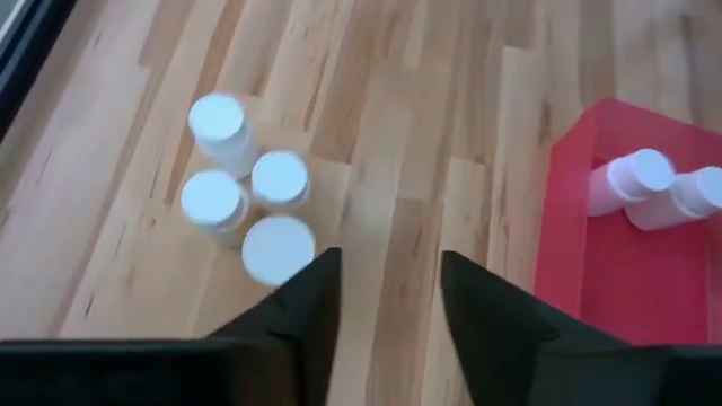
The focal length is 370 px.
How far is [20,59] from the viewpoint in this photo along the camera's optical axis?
0.300m

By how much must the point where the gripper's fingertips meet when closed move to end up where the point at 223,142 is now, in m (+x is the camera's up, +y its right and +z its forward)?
(0.062, -0.104, 0.136)

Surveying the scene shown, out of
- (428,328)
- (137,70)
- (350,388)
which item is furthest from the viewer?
(137,70)

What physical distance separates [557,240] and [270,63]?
0.985 ft

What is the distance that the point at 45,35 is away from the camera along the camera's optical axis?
1.031 feet

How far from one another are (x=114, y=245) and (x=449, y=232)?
0.896 feet

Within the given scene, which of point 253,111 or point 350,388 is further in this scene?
point 253,111

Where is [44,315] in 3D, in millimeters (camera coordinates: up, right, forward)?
(-79, -231, 261)

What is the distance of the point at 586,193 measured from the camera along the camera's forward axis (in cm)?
27.8

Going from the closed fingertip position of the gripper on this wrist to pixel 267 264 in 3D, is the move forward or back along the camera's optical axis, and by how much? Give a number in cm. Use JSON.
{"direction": "forward", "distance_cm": 11.9}

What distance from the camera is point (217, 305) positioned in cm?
28.0

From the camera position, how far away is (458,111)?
36.1 centimetres

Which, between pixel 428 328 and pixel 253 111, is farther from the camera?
pixel 253 111

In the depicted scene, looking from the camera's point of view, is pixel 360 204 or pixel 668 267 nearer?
pixel 360 204

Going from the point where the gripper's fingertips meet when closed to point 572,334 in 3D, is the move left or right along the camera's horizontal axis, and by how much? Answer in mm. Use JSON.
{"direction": "right", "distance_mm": 25}

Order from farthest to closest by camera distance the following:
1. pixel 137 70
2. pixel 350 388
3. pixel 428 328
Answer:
pixel 137 70, pixel 428 328, pixel 350 388

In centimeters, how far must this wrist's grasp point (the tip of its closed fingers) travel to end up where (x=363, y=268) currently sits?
19.8

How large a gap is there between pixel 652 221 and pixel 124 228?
455 mm

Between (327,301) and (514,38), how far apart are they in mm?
417

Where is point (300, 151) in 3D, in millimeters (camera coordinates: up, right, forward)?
(48, -56, 325)

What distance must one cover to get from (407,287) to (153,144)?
246 millimetres

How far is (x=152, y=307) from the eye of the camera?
273 millimetres

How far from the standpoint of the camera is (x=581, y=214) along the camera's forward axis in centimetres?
27.4

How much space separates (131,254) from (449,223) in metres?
0.262

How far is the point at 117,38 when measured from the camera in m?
0.329

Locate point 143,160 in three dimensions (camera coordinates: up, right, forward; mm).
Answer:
(38, -183, 302)

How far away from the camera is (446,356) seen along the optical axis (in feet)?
0.965
